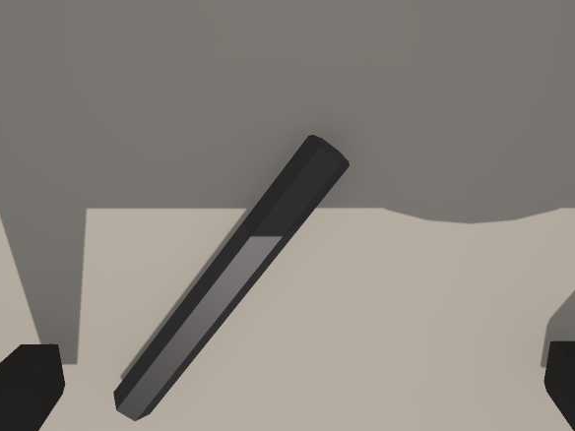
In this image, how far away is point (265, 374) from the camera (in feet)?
0.393

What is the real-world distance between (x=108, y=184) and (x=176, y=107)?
0.021 meters

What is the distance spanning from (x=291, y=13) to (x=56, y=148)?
0.173 feet

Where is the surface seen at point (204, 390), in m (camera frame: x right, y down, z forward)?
(-0.019, 0.041, 0.122)

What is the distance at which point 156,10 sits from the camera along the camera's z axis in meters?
0.096

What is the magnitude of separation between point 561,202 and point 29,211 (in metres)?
0.108

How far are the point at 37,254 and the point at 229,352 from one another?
0.152 feet

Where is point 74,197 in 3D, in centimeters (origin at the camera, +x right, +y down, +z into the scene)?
(-4.3, -0.4, 10.8)

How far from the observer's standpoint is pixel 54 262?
11.3cm

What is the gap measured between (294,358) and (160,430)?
0.038 m

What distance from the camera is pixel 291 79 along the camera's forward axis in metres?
0.099

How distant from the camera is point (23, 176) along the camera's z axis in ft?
0.350

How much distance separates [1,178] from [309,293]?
0.067 meters

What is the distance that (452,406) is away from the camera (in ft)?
0.397

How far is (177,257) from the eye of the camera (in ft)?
0.365

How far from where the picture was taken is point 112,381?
0.400 ft

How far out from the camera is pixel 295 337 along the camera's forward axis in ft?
0.382

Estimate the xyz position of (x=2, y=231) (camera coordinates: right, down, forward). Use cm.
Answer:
(-6.0, 0.3, 11.1)
